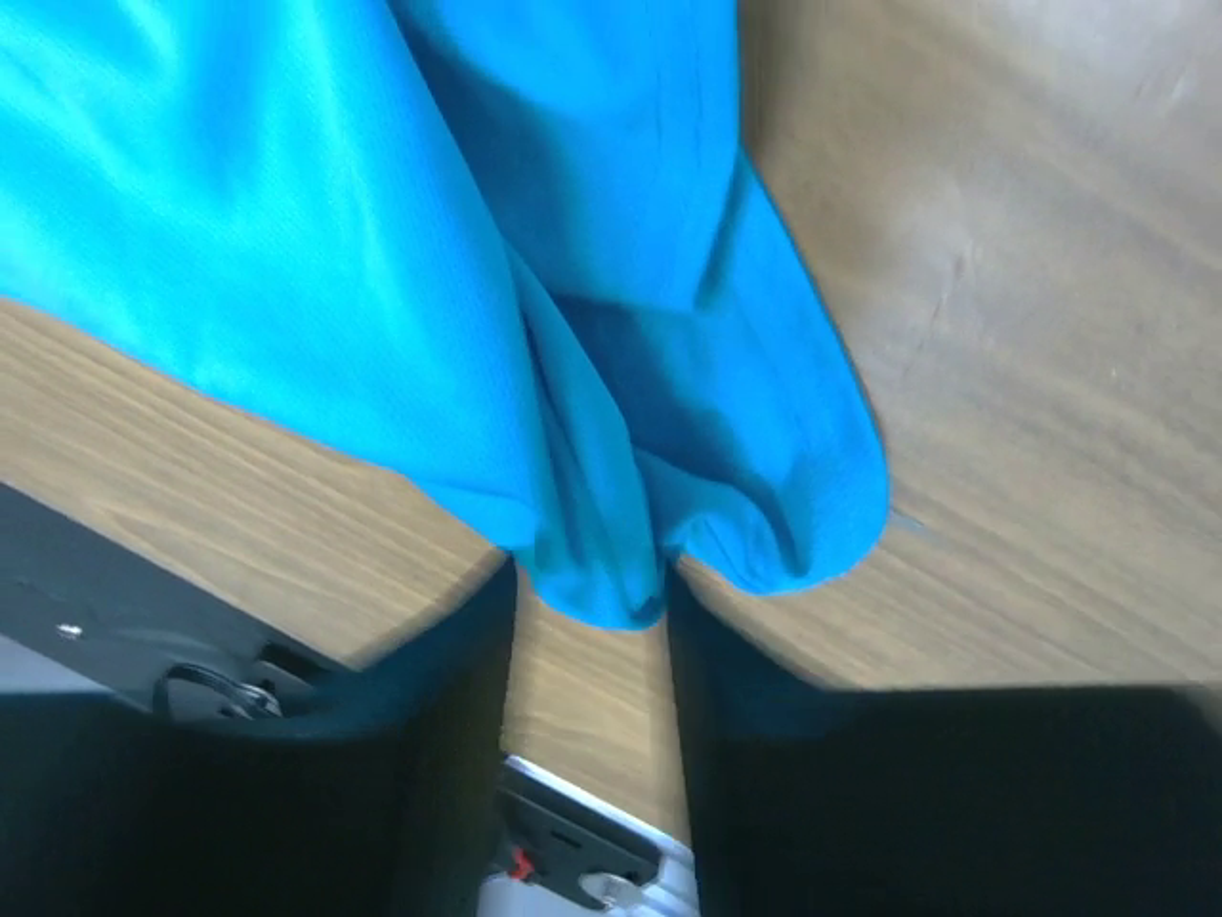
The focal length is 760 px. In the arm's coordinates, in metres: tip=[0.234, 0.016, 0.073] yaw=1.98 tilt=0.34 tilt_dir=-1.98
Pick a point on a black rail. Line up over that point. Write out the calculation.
Black rail: pixel (115, 593)
Spot straight below the gripper: (601, 529)
Offset right in the image ≈ -0.230 m
Offset up in the image ≈ -0.125 m
Image right, in the arm's axes = (cos(yaw), sin(yaw)) = (cos(1.98), sin(1.98)) = (-0.398, 0.917)
Image up, in the arm's axes = (-sin(yaw), cos(yaw)) = (-0.917, -0.398)
Move = offset right × image right + offset up × image up = -0.230 × (-0.398, 0.917) + (-0.125) × (-0.917, -0.398) = (0.206, -0.161) m
New position = tip + move = (0.234, 0.016) + (0.206, -0.161) = (0.440, -0.145) m
Length of the move = √(0.206² + (-0.161)²) = 0.261 m
Already lined up (within 0.02 m)? 0.261 ≥ 0.02, so no
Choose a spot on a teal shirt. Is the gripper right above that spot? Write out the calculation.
Teal shirt: pixel (382, 249)
Spot straight below the gripper: (601, 529)
Offset right in the image ≈ -0.039 m
Offset up in the image ≈ 0.056 m
Image right, in the arm's axes = (cos(yaw), sin(yaw)) = (cos(1.98), sin(1.98)) = (-0.398, 0.917)
Image up, in the arm's axes = (-sin(yaw), cos(yaw)) = (-0.917, -0.398)
Move = offset right × image right + offset up × image up = -0.039 × (-0.398, 0.917) + 0.056 × (-0.917, -0.398) = (-0.036, -0.058) m
New position = tip + move = (0.234, 0.016) + (-0.036, -0.058) = (0.198, -0.042) m
Length of the move = √((-0.036)² + (-0.058)²) = 0.068 m
Lined up (within 0.02 m)? 0.068 ≥ 0.02, so no
